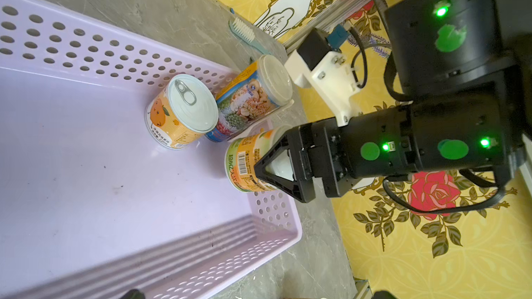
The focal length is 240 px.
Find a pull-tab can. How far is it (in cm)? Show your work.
Pixel: (181, 111)
Edges: (156, 140), (207, 88)
Size in the image = sqrt((207 - 156)^2 + (140 - 88)^2) = 73 px
Real size ≈ 9.5 cm
Distance from the camera = focal length * real size / size in the image = 240 * 9.5 / 73 = 31.2 cm
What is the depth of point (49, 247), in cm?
20.8
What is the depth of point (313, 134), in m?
0.212
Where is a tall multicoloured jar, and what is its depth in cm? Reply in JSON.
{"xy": [251, 99], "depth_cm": 31.8}
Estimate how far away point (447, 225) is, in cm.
57.6
